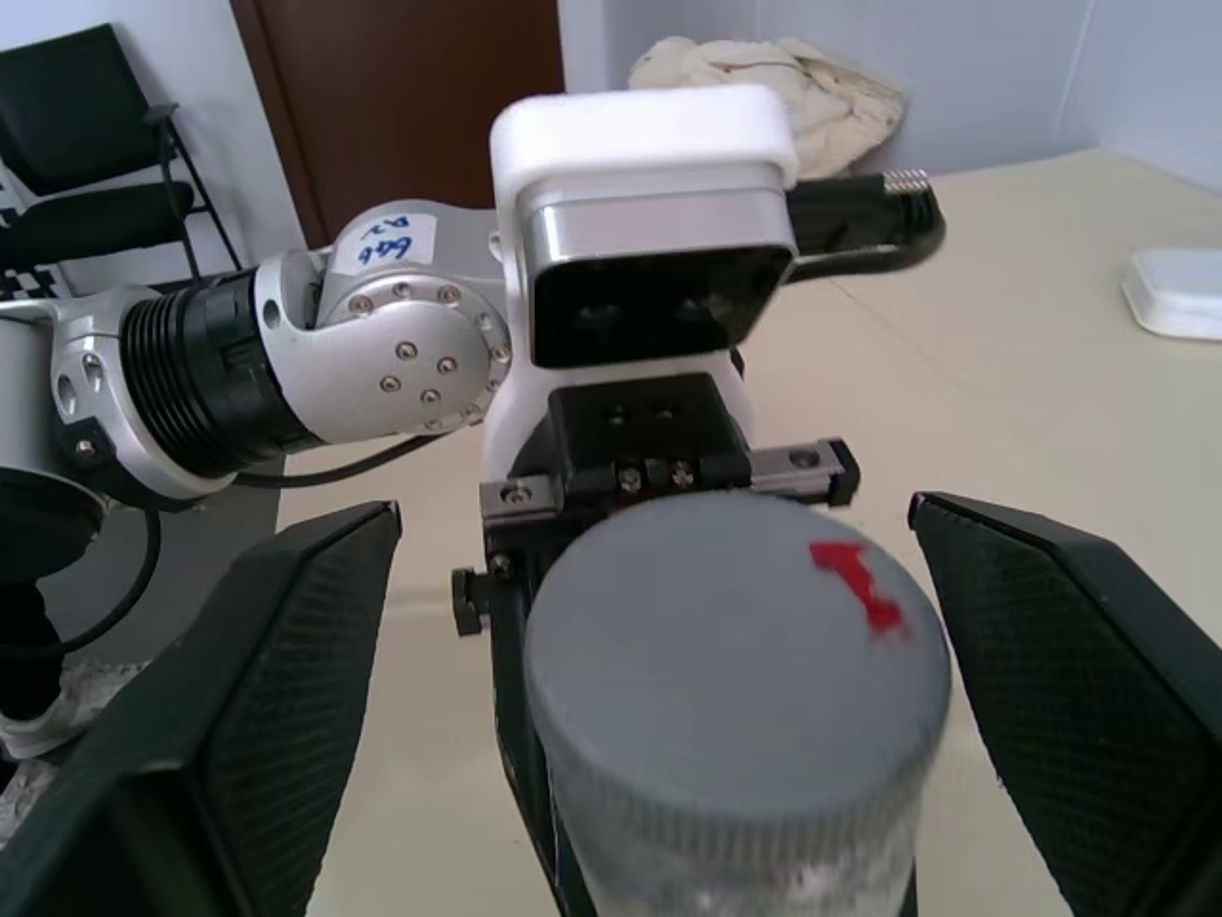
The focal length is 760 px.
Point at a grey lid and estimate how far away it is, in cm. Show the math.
Position in the image: (722, 702)
Edge pixels: (531, 612), (935, 739)
Span in pixels = √((935 − 531)² + (739 − 612)²) = 423 px
Real span ≈ 4.4 cm
Depth = focal length × real span / span in pixels = 760 × 4.4 / 423 = 7.9 cm
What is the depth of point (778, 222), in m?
0.110
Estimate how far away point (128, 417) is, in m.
0.206
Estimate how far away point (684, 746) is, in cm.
7.0
